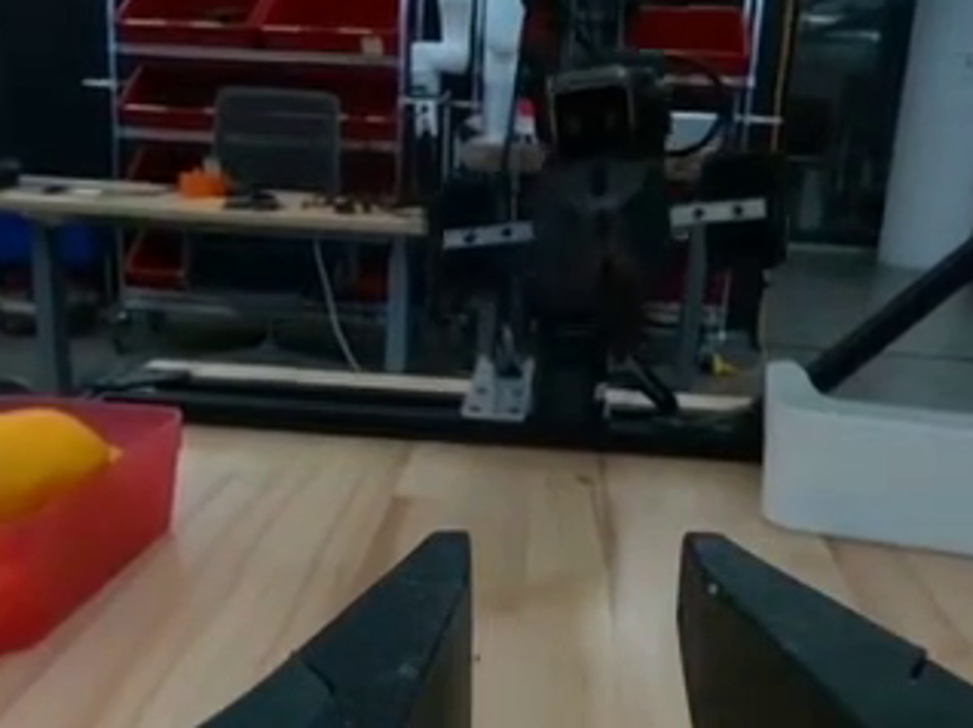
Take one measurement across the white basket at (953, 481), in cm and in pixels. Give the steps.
Real size ≈ 8.6 cm
Opposite edges: (915, 546), (930, 410)
Apparent size = √((930 - 915)² + (546 - 410)²) = 137 px
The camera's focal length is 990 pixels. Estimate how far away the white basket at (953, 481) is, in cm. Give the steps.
Depth = focal length × real size / apparent size = 990 × 8.6 / 137 = 62.1 cm
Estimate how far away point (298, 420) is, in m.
0.78
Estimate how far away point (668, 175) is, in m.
0.55
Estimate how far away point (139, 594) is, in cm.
51.8
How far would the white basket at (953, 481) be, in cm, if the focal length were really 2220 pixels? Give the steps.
Depth = focal length × real size / apparent size = 2220 × 8.6 / 137 = 139.4 cm
